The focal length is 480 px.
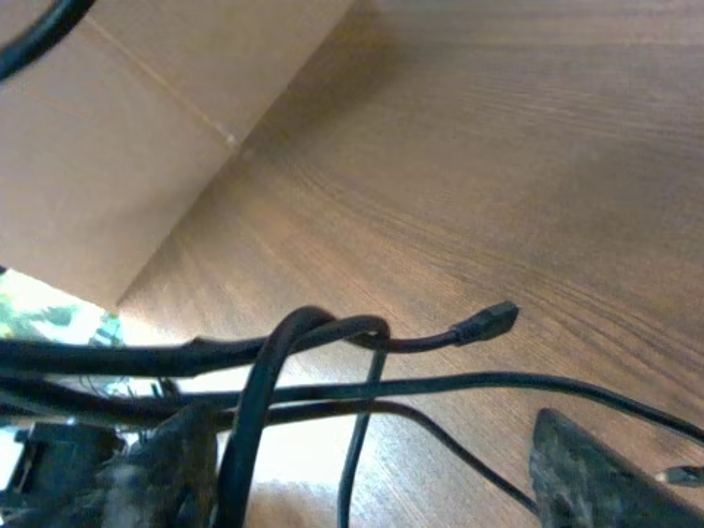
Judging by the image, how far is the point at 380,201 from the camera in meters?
0.560

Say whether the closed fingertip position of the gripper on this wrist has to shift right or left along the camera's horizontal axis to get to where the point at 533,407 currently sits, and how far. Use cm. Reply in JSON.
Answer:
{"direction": "right", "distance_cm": 12.1}

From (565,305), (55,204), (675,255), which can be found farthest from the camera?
(55,204)

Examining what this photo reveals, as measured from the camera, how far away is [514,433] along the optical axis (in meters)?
0.323

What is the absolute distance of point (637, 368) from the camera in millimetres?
292

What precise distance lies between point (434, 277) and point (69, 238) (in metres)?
0.713

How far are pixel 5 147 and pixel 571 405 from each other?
2.842ft

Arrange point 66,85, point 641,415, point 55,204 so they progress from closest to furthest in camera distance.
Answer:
point 641,415 < point 66,85 < point 55,204

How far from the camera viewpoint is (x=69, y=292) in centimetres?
90.1

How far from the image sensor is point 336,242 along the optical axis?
0.574 m

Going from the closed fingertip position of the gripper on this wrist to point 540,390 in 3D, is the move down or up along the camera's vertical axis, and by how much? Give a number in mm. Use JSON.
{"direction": "down", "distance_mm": 54}

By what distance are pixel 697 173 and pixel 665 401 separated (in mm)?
169

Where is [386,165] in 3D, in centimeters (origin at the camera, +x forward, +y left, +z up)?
(58.8, -4.4, 12.3)

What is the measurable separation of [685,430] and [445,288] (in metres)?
0.213

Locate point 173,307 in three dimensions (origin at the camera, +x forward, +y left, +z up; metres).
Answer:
(0.775, 0.283, -0.069)

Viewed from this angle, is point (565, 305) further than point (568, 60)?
No

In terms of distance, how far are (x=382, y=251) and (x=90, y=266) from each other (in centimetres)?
64.2

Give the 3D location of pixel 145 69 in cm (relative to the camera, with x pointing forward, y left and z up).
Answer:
(81.9, 34.7, 32.9)

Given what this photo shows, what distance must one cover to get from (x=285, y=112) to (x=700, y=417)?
2.620 ft

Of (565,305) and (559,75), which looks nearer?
(565,305)

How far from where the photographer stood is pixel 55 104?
2.534ft

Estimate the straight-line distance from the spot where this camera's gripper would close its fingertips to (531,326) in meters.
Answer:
0.292

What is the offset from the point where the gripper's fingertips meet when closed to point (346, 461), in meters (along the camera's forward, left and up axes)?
(0.293, 0.009, -0.126)

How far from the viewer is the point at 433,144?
54.9 centimetres

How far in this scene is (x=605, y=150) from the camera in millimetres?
389

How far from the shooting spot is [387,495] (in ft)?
1.193

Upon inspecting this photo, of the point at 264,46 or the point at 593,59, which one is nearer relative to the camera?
the point at 593,59
